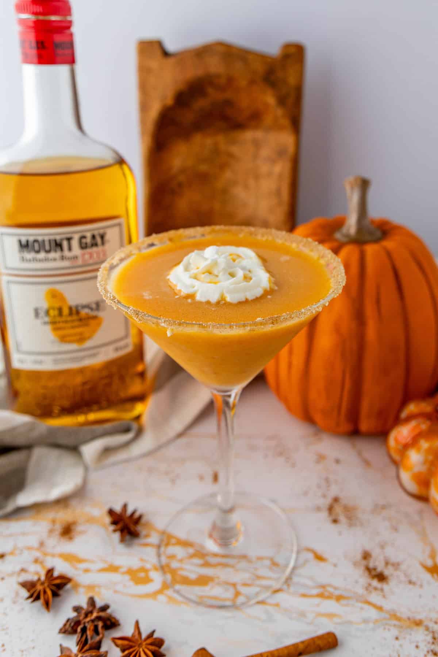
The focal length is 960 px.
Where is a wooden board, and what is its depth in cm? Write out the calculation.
Position in the image: (219, 135)
Edge pixels: (219, 223), (221, 43)
Size in the image = √((221 - 219)² + (223 - 43)²) = 180 px
True size ≈ 11.6 cm
Distance = focal length · true size / size in the image = 960 · 11.6 / 180 = 61.9 cm
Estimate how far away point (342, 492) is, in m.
0.50
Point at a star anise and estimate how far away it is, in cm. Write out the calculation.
Position in the image: (89, 623)
Edge pixels: (60, 633), (110, 614)
Size in the image = √((110 - 60)² + (633 - 614)²) = 53 px
True size ≈ 2.4 cm
Distance = focal length · true size / size in the image = 960 · 2.4 / 53 = 43.5 cm
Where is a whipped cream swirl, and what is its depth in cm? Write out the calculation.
Position in the image: (221, 275)
Edge pixels: (169, 275), (271, 276)
Size in the image = √((271 - 169)² + (276 - 275)²) = 102 px
True size ≈ 4.4 cm
Distance = focal length · true size / size in the image = 960 · 4.4 / 102 = 41.4 cm
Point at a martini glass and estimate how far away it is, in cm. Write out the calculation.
Position in the image: (226, 518)
Edge pixels: (219, 226), (229, 604)
Size in the image = √((229 - 219)² + (604 - 226)²) = 378 px
True size ≈ 18.1 cm
Distance = focal length · true size / size in the image = 960 · 18.1 / 378 = 46.0 cm
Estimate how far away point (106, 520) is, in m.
0.48
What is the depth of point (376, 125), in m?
0.63
